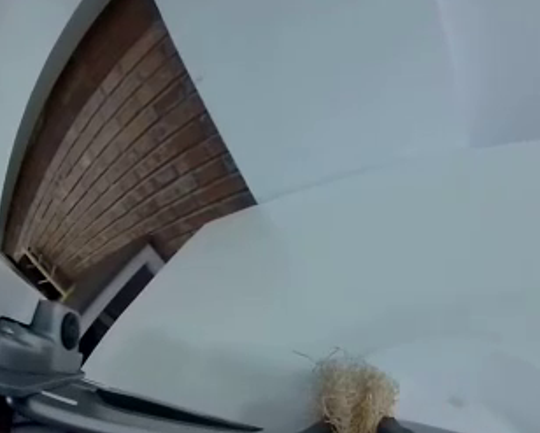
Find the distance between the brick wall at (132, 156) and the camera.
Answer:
92.9 centimeters
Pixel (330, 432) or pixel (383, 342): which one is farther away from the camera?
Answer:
pixel (383, 342)
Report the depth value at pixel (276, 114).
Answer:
46.0 centimeters
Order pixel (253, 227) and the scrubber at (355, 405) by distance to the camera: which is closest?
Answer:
the scrubber at (355, 405)
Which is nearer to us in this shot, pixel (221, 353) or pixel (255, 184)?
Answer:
pixel (221, 353)
